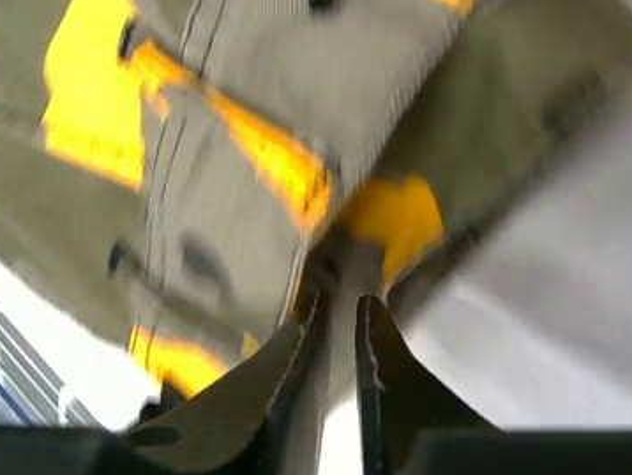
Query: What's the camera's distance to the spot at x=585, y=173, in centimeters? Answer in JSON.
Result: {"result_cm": 12.7}
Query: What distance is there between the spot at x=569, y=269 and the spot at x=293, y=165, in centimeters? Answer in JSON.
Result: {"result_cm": 6.0}
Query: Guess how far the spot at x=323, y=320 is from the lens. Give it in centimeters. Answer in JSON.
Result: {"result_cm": 14.0}
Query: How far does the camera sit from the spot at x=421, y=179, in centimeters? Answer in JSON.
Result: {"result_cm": 12.7}
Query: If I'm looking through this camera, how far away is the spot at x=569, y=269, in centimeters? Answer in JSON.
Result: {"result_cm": 13.7}
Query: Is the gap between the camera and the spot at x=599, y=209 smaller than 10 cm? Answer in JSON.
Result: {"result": false}
